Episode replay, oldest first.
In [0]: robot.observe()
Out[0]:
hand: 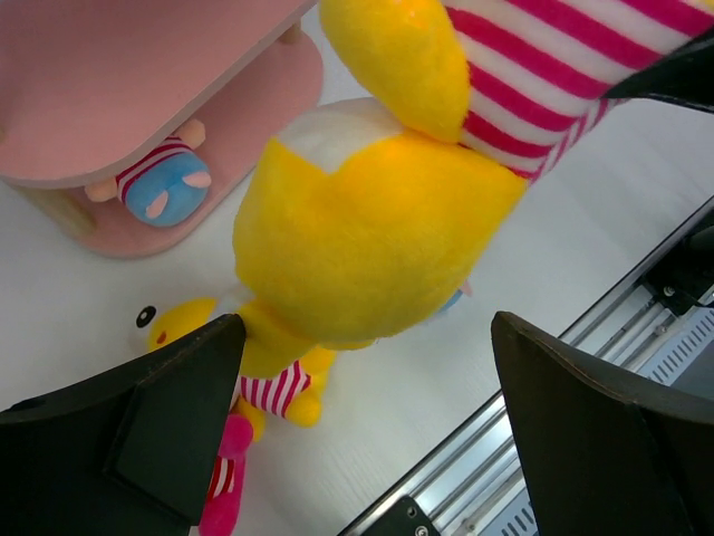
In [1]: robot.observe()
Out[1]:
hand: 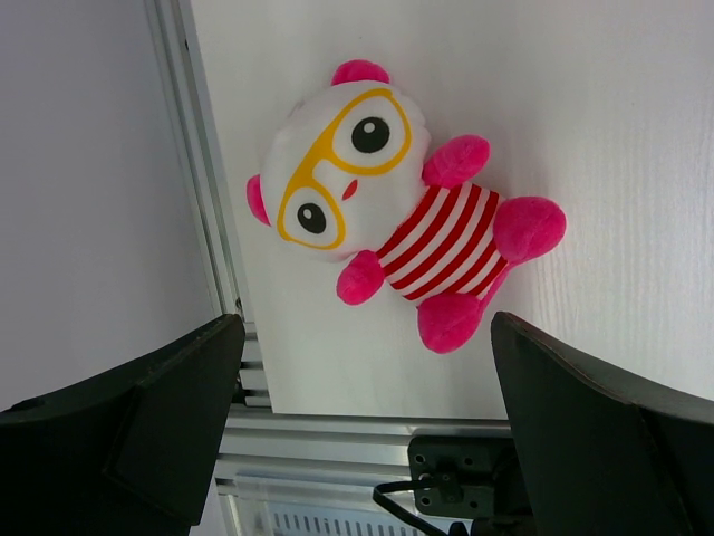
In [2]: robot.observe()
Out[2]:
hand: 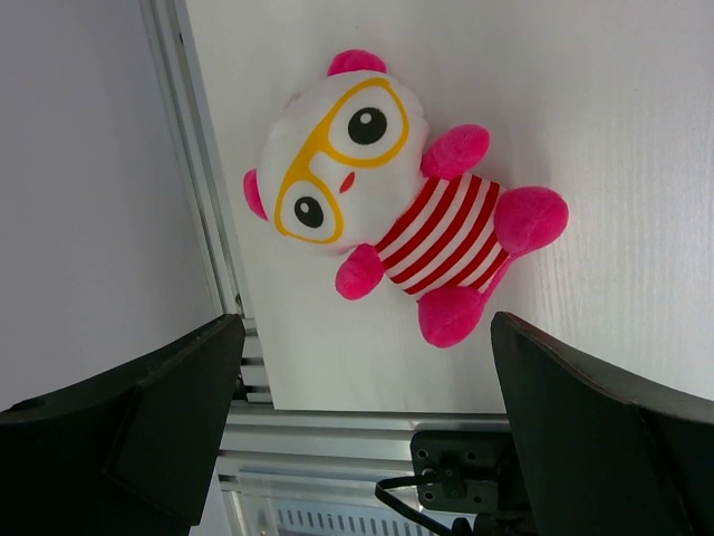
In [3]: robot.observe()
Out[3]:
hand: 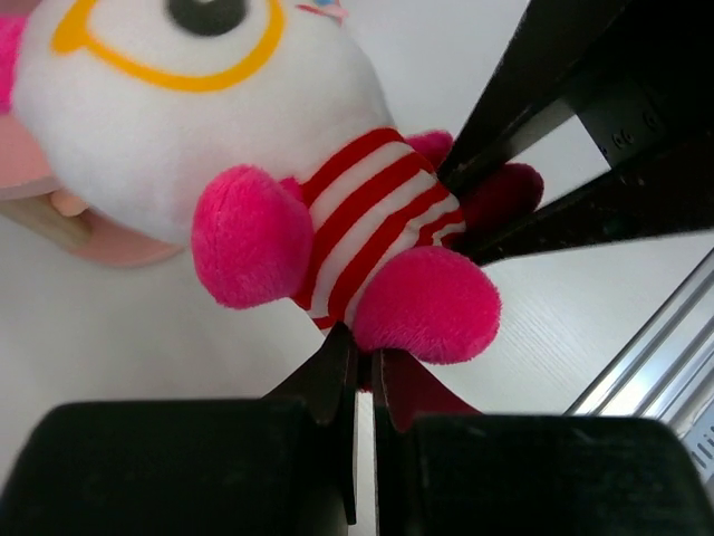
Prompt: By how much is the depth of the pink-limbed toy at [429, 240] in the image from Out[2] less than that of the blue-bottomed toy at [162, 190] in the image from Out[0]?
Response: 172 mm

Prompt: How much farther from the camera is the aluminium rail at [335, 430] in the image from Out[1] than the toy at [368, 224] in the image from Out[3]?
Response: 275 mm

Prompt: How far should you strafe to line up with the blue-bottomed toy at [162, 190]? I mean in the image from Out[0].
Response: 201 mm to the left

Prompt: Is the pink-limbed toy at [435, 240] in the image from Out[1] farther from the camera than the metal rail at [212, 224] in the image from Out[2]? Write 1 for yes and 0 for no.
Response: 0

